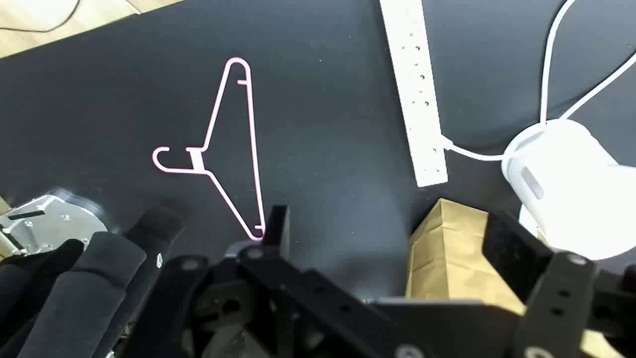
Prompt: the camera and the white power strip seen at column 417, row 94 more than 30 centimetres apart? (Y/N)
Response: Y.

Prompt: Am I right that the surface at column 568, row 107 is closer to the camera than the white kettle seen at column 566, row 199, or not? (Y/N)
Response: N.

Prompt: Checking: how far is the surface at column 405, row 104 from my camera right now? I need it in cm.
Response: Approximately 56.1 centimetres.

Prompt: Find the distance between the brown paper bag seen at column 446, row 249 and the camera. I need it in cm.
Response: Approximately 58.4 centimetres.

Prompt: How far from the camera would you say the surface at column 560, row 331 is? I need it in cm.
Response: Approximately 7.7 centimetres.

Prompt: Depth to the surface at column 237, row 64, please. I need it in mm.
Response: Approximately 572 millimetres.

